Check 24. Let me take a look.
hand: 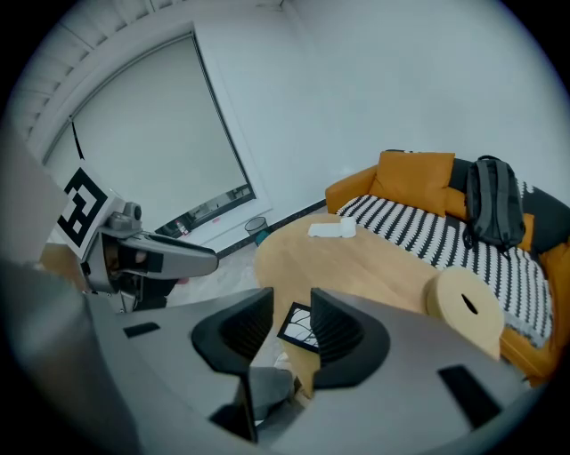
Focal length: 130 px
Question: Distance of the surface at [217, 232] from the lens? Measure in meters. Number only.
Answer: 1.298

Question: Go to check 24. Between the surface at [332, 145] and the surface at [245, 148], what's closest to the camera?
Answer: surface at [245, 148]

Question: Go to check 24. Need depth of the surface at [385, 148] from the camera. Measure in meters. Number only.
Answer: 0.856

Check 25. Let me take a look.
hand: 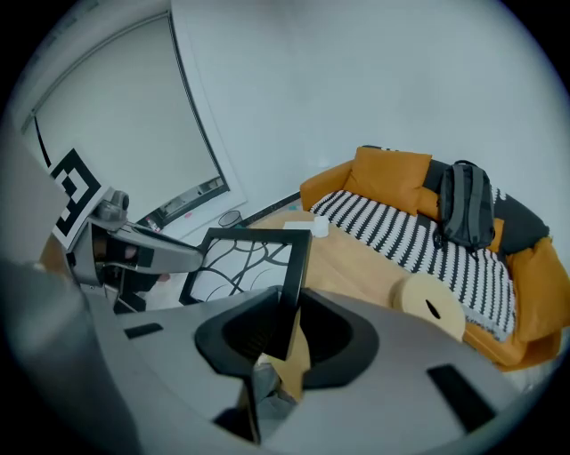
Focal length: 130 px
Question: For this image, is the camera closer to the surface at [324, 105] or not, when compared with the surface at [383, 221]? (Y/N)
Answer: N

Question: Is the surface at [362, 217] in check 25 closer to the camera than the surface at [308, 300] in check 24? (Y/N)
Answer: N

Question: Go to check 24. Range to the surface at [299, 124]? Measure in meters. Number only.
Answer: 1.164

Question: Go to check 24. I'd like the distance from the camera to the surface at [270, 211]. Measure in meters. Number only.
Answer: 1.457

